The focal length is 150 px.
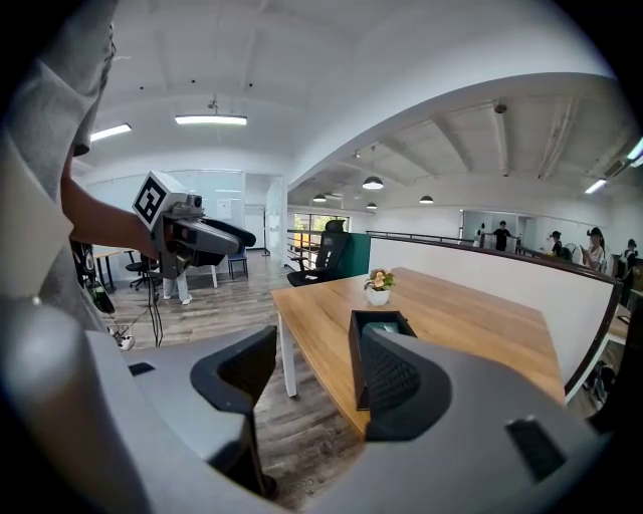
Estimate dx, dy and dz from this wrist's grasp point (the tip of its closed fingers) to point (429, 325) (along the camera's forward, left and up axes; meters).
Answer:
(0.317, -0.365, -0.190)

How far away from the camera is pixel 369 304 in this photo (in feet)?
1.906

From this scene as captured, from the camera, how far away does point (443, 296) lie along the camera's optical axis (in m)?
0.625

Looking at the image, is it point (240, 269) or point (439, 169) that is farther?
point (439, 169)

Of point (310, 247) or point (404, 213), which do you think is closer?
point (310, 247)

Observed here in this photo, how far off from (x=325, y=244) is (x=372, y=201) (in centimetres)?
573.2

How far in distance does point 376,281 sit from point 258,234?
512.3 cm

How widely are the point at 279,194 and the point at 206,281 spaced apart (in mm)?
2675

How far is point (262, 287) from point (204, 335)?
1387mm

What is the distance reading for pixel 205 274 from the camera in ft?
9.513

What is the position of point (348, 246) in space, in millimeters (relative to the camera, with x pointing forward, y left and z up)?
(1798, -295, 90)

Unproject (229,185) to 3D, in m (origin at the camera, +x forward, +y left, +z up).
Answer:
(2.983, 2.157, 1.580)

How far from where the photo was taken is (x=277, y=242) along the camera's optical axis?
13.680 ft

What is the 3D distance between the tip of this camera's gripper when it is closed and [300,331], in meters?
0.359

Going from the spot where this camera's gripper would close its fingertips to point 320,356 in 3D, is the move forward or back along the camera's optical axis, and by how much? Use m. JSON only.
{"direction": "forward", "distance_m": 0.218}

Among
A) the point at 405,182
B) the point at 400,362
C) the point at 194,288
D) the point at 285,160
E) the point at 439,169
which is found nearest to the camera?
the point at 400,362

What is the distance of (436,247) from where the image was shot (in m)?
0.913

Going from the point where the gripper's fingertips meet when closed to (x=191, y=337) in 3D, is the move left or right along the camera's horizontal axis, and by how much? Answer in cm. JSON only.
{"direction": "left", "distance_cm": 134.7}

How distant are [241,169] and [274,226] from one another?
5.835ft

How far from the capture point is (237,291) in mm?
2330

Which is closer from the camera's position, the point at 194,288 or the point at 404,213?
the point at 194,288

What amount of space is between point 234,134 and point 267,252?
371.4 centimetres

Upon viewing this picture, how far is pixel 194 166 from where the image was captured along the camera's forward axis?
8.032 feet

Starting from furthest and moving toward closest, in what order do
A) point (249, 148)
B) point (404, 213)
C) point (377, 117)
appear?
point (404, 213)
point (249, 148)
point (377, 117)

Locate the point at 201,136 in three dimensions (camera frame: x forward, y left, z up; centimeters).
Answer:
(231.8, 274.2, 265.3)

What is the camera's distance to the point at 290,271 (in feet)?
11.883

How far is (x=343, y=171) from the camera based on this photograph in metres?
5.170
